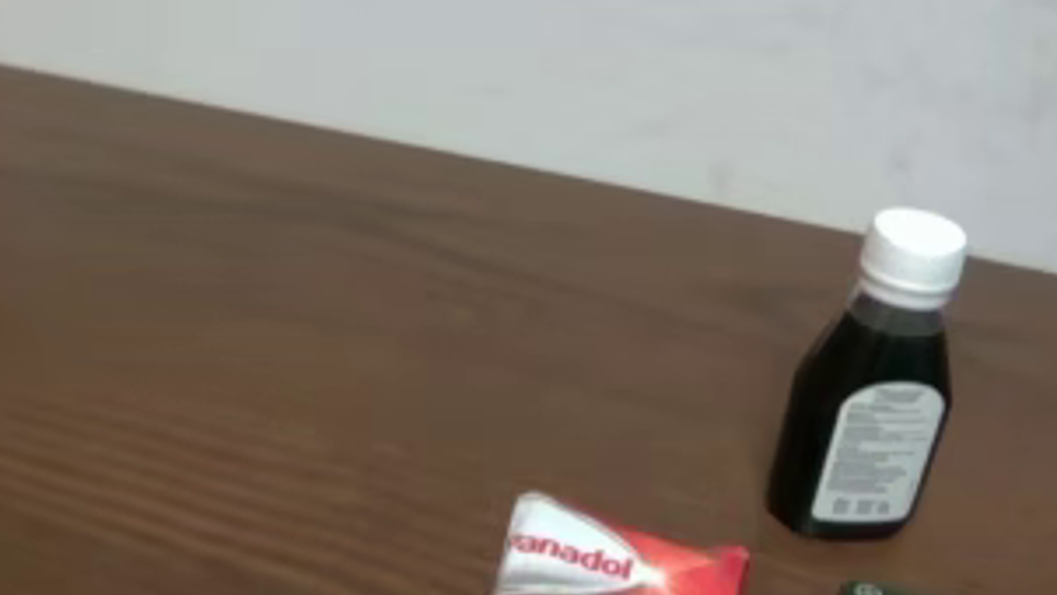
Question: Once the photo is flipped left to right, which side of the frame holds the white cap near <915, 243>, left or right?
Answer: Left

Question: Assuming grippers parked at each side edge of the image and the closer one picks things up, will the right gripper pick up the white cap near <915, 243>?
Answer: Yes

